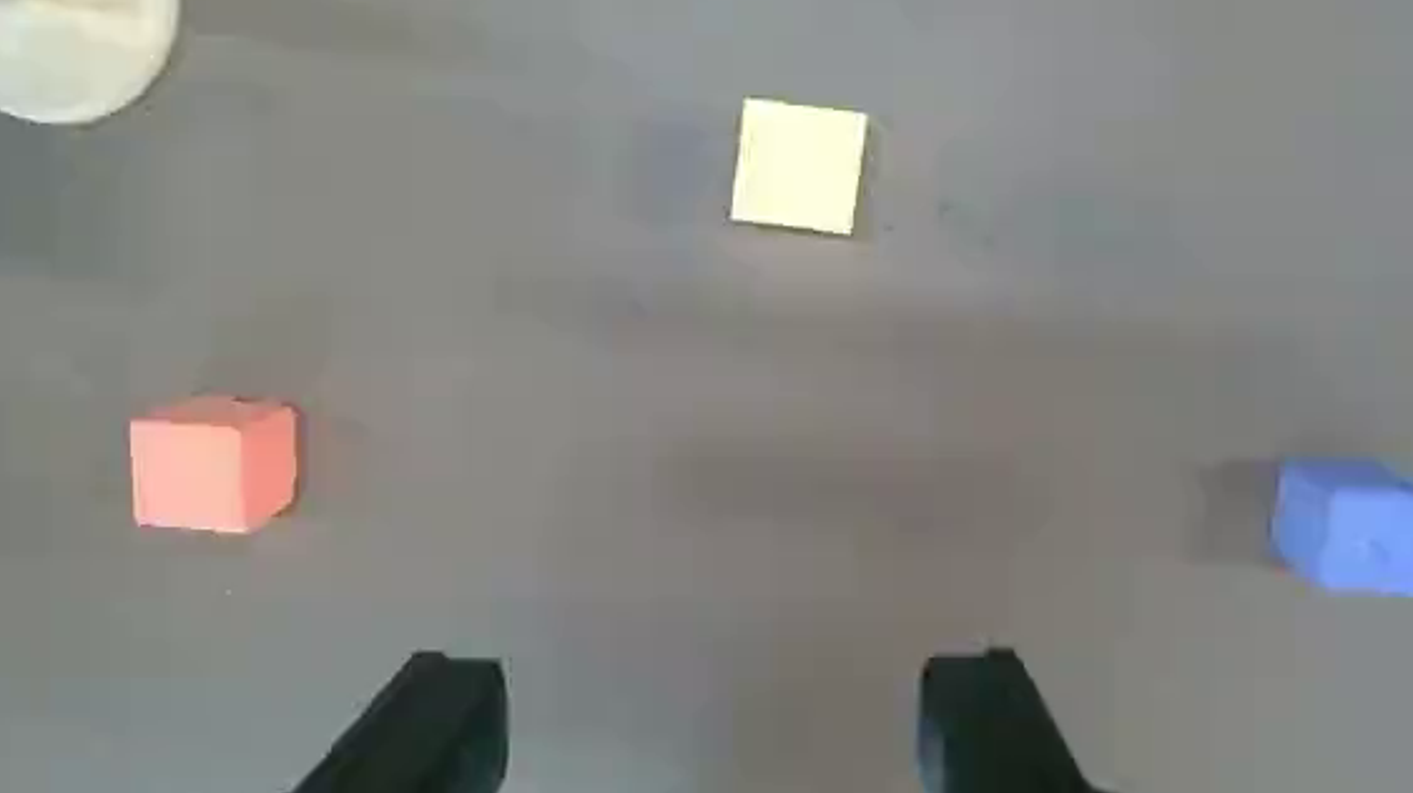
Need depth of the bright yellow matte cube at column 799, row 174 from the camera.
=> 48.6cm
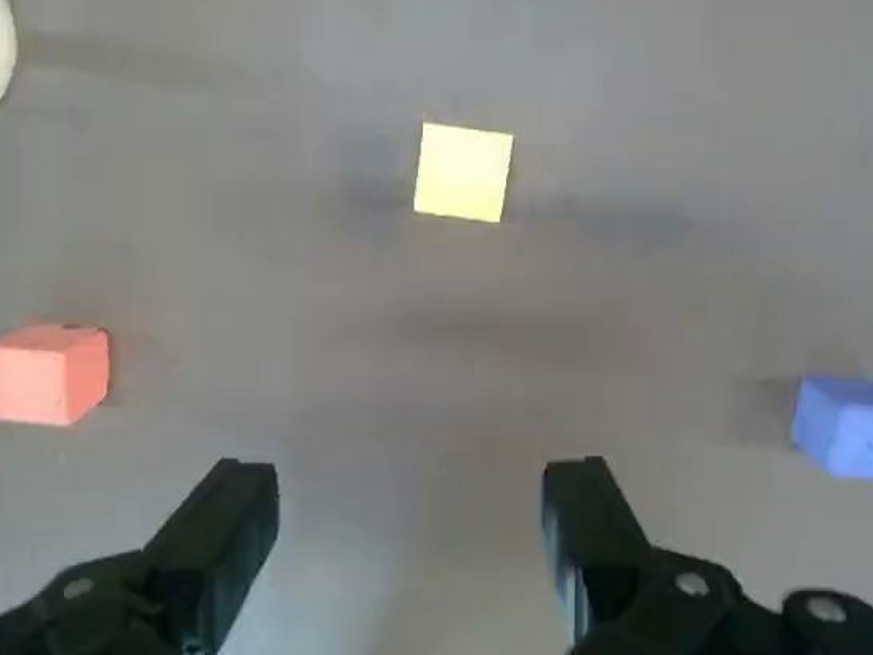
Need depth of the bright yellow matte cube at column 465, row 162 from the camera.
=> 42.4cm
